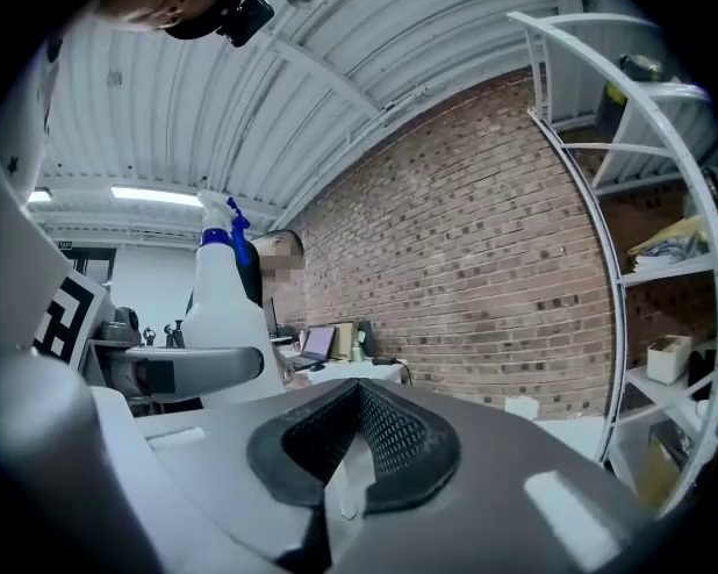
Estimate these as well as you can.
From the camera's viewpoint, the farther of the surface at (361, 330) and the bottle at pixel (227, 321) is the surface at (361, 330).
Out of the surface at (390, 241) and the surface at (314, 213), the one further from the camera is the surface at (314, 213).
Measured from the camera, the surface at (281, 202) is 2398 millimetres away.
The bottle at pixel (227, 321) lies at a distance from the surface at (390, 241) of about 1172 millimetres.
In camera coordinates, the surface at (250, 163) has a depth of 1598 millimetres.
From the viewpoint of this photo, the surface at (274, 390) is 130 millimetres away.
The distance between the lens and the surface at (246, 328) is 134 millimetres.
